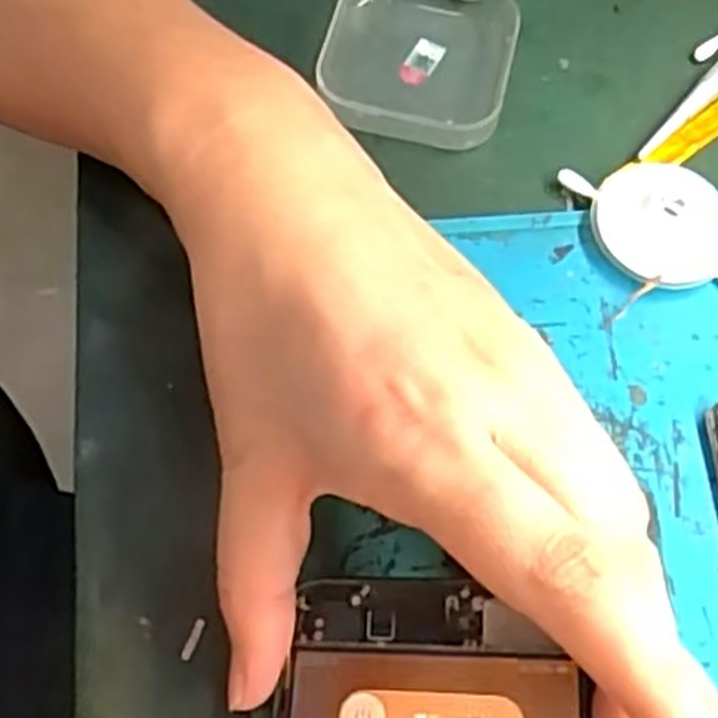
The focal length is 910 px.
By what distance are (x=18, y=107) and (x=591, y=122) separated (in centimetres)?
18.4

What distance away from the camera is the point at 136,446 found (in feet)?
0.86

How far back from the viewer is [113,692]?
24.1 cm

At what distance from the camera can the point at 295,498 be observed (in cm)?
21.7

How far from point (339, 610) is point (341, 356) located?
7.2cm

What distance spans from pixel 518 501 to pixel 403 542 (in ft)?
0.25

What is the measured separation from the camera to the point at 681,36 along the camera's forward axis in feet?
1.02

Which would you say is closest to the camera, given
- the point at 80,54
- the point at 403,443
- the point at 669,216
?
the point at 403,443

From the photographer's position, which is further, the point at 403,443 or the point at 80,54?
the point at 80,54

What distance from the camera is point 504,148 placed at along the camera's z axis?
0.991 feet

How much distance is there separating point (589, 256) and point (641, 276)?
0.02m

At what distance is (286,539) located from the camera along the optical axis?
22.1 centimetres

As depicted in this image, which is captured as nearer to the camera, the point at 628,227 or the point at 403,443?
the point at 403,443

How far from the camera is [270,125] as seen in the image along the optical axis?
8.86 inches

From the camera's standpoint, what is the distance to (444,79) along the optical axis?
30.6 centimetres

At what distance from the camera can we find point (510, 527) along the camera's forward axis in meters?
0.18

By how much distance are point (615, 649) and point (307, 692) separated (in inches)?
3.43

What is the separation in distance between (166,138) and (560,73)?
15.4 centimetres

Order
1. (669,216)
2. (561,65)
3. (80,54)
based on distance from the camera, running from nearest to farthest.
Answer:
(80,54)
(669,216)
(561,65)

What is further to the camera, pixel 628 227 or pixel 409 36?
pixel 409 36

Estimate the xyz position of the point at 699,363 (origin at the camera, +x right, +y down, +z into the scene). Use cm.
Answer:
(10.3, 0.1, 26.8)

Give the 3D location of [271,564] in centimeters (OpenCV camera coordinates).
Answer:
(-2.0, 4.8, 22.1)

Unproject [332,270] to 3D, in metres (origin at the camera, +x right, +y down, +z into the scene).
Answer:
(-0.006, -0.021, 0.206)
